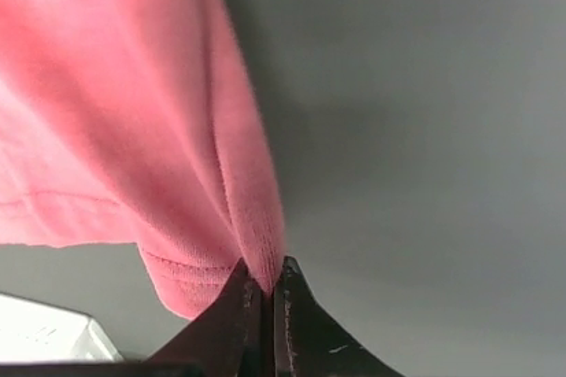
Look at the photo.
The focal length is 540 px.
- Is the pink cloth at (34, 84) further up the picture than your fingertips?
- Yes.
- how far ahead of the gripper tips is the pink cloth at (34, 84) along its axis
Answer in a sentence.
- The along-axis distance from the fingertips to the pink cloth works out to 3.7 centimeters.
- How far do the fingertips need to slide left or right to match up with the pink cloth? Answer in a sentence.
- Taken left-right from the claw, the pink cloth is located 6.5 centimeters to the left.
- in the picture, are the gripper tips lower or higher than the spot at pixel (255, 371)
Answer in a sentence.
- The gripper tips are higher in the picture.
